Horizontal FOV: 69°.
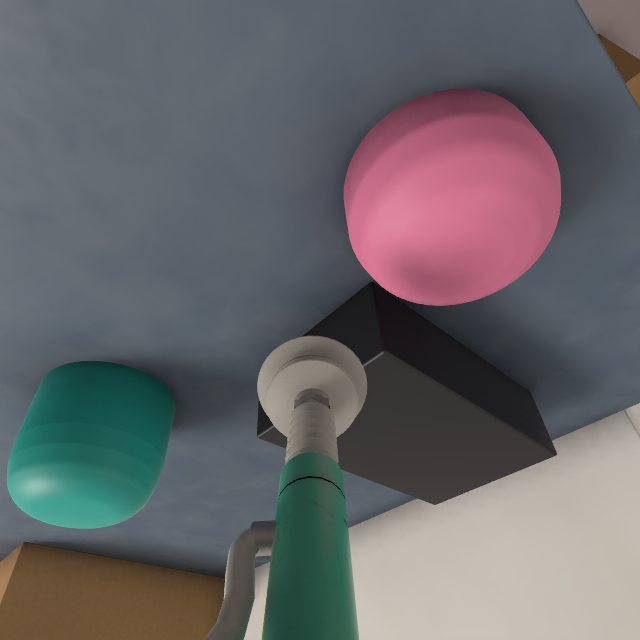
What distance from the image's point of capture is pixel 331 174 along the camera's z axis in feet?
0.792

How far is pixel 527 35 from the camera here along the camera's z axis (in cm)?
19.8

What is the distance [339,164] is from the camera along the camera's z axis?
23.7 cm

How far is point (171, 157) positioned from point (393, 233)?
0.118m

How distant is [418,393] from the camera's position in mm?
286

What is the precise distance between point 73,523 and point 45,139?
10.04 inches

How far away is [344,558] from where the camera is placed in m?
0.096

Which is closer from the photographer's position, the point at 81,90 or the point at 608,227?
the point at 81,90

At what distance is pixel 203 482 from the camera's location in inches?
19.55

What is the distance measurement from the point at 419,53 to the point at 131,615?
2.432 ft

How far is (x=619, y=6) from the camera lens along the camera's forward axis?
85.2 centimetres

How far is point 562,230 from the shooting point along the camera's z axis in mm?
274

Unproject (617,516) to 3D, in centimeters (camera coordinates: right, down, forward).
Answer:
(25.5, 16.8, 39.5)

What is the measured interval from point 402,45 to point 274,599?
209mm

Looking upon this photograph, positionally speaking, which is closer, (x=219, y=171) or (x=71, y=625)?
(x=219, y=171)

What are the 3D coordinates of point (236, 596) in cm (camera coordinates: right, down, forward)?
(-1.7, 5.5, 9.1)

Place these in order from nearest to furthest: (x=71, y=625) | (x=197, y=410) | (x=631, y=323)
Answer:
(x=631, y=323) < (x=197, y=410) < (x=71, y=625)

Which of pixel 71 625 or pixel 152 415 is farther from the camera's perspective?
pixel 71 625

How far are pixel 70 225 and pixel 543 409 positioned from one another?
0.402 metres

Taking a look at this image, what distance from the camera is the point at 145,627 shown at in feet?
2.087

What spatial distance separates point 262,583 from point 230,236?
0.621m

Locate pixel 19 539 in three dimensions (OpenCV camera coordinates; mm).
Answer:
(-386, 282, 592)

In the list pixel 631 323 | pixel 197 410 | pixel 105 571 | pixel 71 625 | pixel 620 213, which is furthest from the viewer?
pixel 105 571
